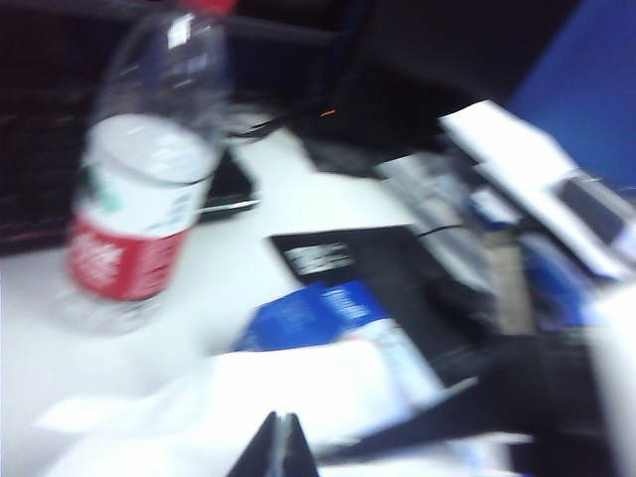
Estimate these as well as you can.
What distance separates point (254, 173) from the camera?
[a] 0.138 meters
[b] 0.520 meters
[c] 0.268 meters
b
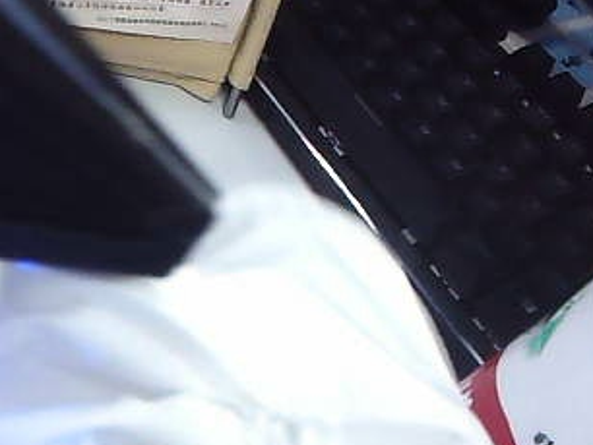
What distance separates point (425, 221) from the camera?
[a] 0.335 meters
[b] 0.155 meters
a
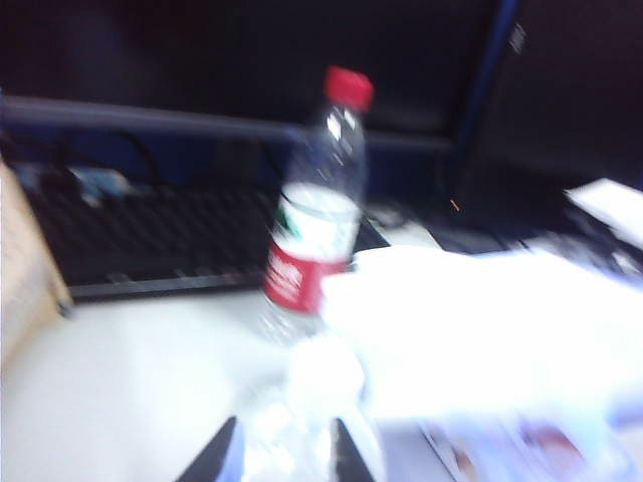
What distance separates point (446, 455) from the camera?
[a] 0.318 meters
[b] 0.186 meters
a
